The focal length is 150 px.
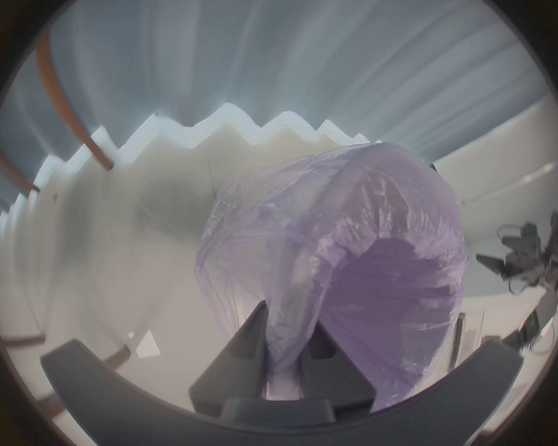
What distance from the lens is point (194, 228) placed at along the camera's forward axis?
0.296 m

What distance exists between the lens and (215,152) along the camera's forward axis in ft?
1.241

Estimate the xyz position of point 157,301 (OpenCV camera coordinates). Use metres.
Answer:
(-0.243, 0.158, 0.231)

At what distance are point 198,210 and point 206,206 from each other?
19 mm

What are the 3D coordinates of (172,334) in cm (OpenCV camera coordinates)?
(-22.0, 22.9, 22.5)

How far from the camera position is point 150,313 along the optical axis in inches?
8.57

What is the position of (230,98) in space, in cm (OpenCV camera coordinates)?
(-14.2, -36.5, 34.9)

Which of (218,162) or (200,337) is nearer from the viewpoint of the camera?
(200,337)

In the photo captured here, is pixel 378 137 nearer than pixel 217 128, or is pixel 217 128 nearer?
pixel 217 128

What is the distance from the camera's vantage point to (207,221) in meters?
0.313

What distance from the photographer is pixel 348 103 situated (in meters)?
0.454

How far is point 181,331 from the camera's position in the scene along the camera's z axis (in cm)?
23.5

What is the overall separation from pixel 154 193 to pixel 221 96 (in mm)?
302

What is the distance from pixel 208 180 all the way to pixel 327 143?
49.6 centimetres

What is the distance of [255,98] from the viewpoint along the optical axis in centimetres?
33.5

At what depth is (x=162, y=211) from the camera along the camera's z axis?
275 mm

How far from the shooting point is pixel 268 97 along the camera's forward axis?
1.049 feet

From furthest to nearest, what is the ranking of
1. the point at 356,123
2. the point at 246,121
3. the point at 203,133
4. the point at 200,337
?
the point at 356,123
the point at 246,121
the point at 203,133
the point at 200,337

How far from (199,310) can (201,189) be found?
0.266 meters

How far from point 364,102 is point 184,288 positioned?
0.797m

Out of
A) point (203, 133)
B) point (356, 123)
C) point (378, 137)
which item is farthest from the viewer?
point (378, 137)

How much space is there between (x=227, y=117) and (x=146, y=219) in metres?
0.381

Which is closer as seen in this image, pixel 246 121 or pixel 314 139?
pixel 246 121
